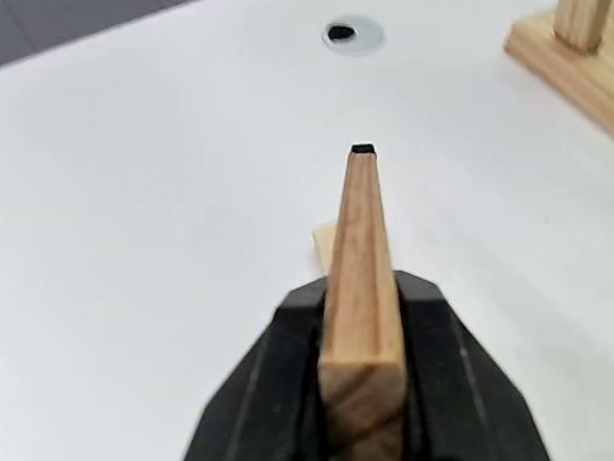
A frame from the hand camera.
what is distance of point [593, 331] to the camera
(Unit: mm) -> 232
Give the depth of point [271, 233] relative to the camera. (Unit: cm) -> 28.7
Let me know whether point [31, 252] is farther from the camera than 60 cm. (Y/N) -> N
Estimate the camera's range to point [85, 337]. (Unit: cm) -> 25.1
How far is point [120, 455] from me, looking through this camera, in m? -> 0.212
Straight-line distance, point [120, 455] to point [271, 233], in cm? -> 15.6
